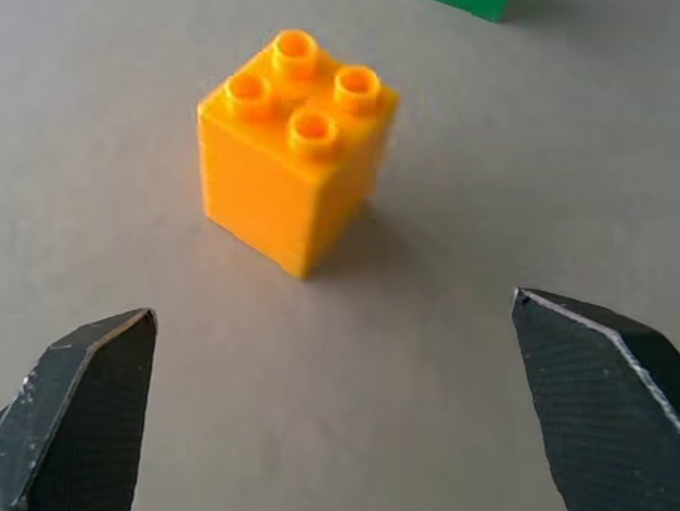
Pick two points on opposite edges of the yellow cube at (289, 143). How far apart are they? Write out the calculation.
Actual span ≈ 4.9 cm
Opposite edges: (230, 230), (344, 64)
Span in the image = sqrt((344 - 230)^2 + (230 - 64)^2) = 201 px
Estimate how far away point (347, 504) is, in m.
0.12
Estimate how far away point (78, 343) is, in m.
0.08
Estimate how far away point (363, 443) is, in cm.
12.5
